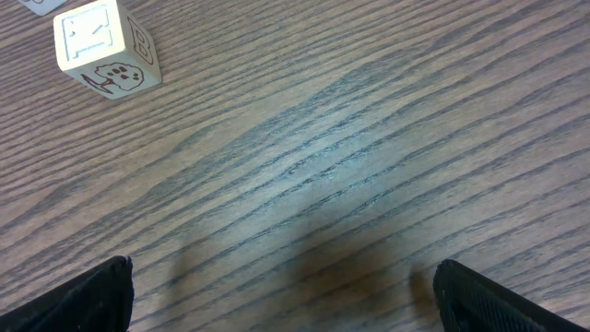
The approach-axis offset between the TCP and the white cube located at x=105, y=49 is 6.2cm.
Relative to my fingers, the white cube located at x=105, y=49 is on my left.
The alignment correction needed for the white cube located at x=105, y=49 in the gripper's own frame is 7.9cm to the left and 6.3cm up.
